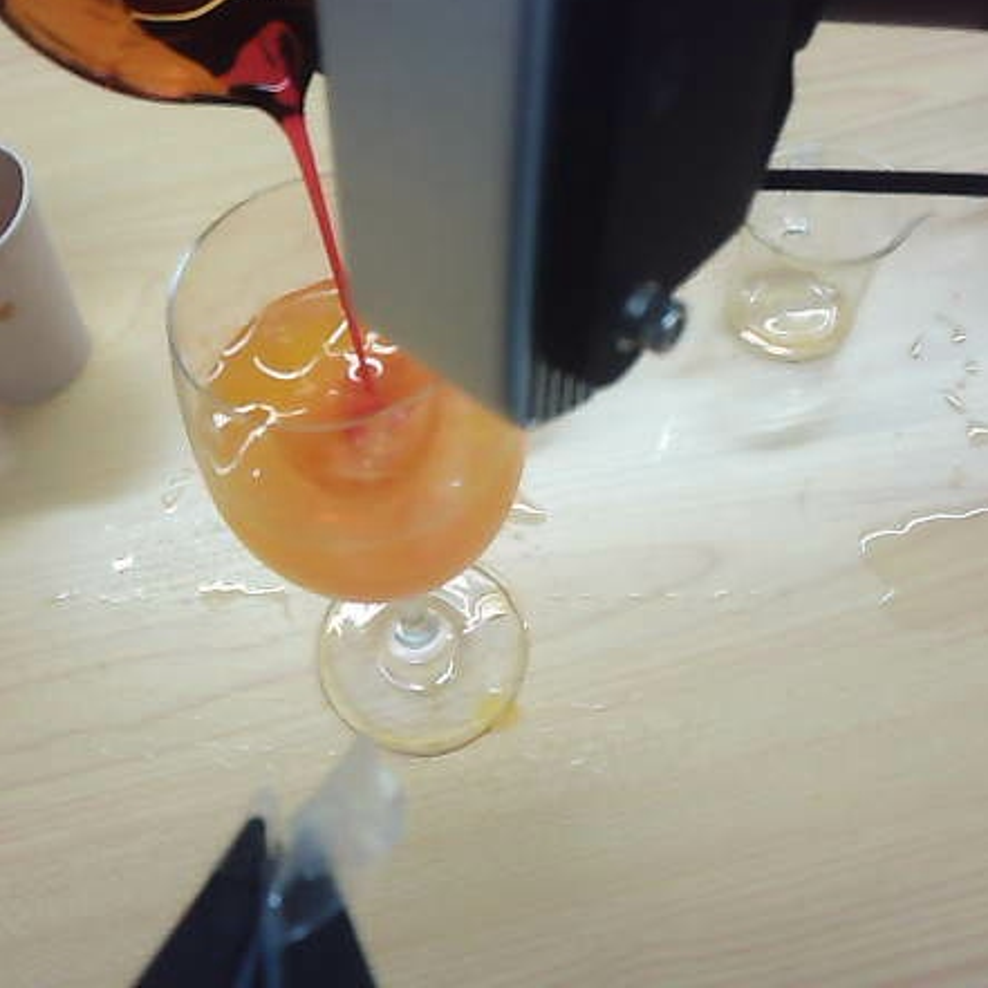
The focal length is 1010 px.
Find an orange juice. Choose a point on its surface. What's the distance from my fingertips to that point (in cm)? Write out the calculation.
Where the fingertips would meet: pixel (275, 860), depth: about 9.5 cm
Orange juice: pixel (364, 485), depth: about 20.4 cm
Forward = object depth - fingertip depth = 20.4 - 9.5 = 10.9 cm
Right of the fingertips: about 0.7 cm
Down from the fingertips: about -3.2 cm
Total distance = sqrt(forward^2 + right^2 + down^2) = sqrt(10.9^2 + 0.7^2 + (-3.2)^2) = 11.4 cm
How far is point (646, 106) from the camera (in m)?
0.084
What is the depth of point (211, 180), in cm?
50.7
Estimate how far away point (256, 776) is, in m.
0.352
